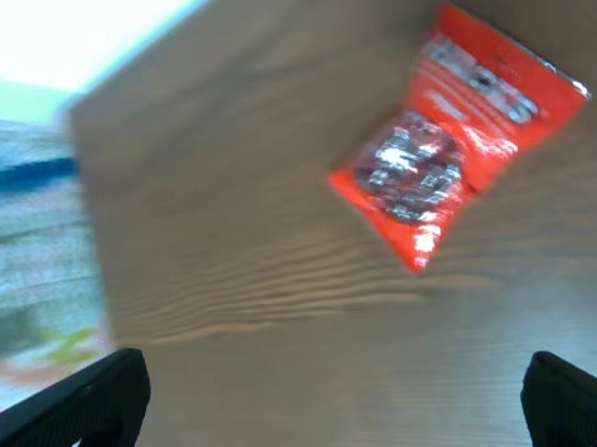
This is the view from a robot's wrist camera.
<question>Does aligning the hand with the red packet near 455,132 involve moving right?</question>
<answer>yes</answer>
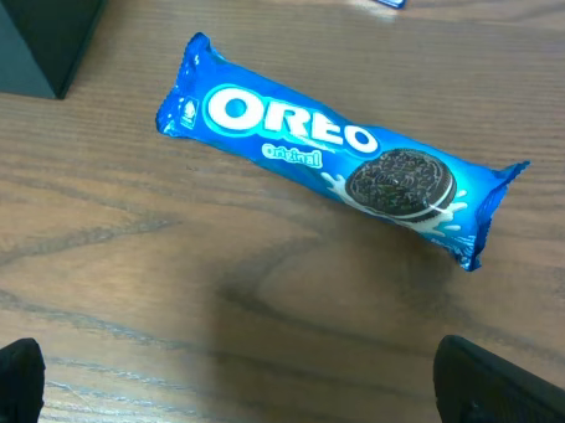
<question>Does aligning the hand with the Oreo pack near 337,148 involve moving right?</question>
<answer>yes</answer>
